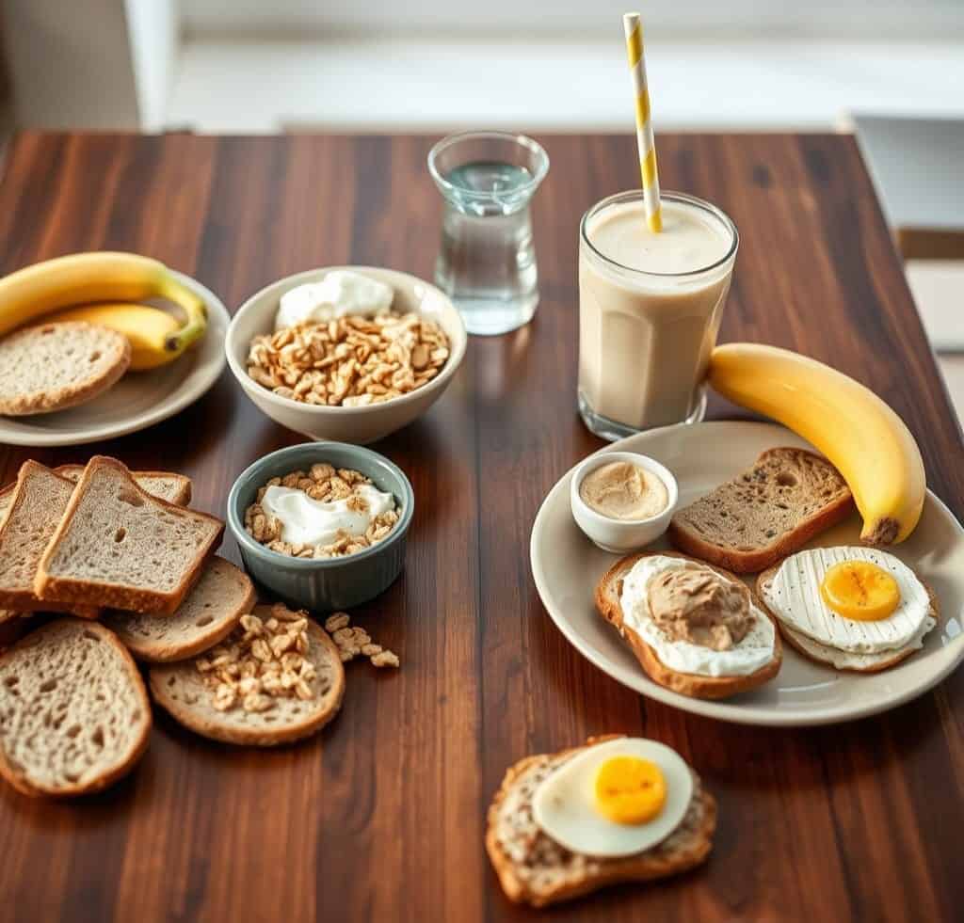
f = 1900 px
**From this vantage point, how far off is the bread slice with boiled egg at (x=597, y=819)? Use a full sentence.**
The camera's distance to the bread slice with boiled egg at (x=597, y=819) comes out to 84.9 cm.

**What's the distance from my viewpoint to the yellow striped paper straw at (x=644, y=120)? Use a full sentence.**
The camera sees the yellow striped paper straw at (x=644, y=120) at a depth of 100.1 cm.

**Determine the distance from the yellow striped paper straw at (x=644, y=120) to the white ceramic bowl at (x=346, y=416). Use a full sentence.**
A string stretched from the yellow striped paper straw at (x=644, y=120) to the white ceramic bowl at (x=346, y=416) would measure 22.2 cm.

**Of the tall glass of protein shake at (x=650, y=310) and the toast with egg slice at (x=566, y=867), which has the smaller depth? Use a full sentence.**
Between the tall glass of protein shake at (x=650, y=310) and the toast with egg slice at (x=566, y=867), the one more in the foreground is the toast with egg slice.

**What's the camera depth reading for the spot at pixel (x=962, y=736)? Use a full sentence.**
The spot at pixel (x=962, y=736) is at a depth of 91.6 cm.

**what is distance of the white ceramic bowl at (x=346, y=416) to the camera
Use a full sentence.**
The camera is separated from the white ceramic bowl at (x=346, y=416) by 102.1 cm.

**What is the depth value of the spot at pixel (x=290, y=168)? Use a full sentence.**
The distance between the lens and the spot at pixel (x=290, y=168) is 130.1 cm.

**What is the true 3D distance from the toast with egg slice at (x=566, y=867) to the spot at pixel (x=149, y=395)? Use a full sentence.**
The real-world distance between the toast with egg slice at (x=566, y=867) and the spot at pixel (x=149, y=395) is approximately 41.5 cm.

